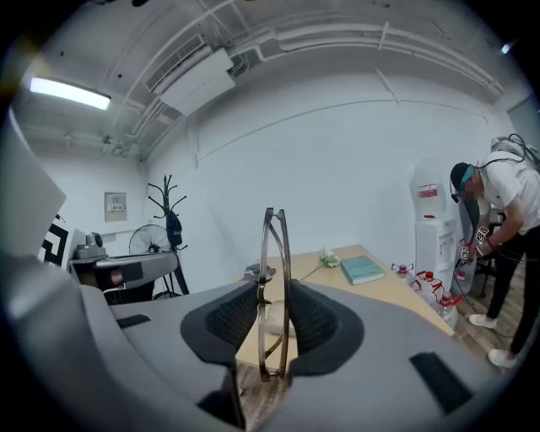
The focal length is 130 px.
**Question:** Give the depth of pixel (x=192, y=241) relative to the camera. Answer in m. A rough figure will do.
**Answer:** Close to 1.95 m.

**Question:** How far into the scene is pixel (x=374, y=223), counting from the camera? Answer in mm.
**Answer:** 1118 mm from the camera.

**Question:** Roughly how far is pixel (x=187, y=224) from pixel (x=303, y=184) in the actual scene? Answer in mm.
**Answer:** Roughly 1955 mm.

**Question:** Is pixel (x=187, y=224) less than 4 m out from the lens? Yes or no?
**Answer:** yes

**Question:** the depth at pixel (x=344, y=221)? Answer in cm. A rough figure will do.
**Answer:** Its depth is about 122 cm.

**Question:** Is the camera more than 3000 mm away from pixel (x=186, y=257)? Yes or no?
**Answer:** no

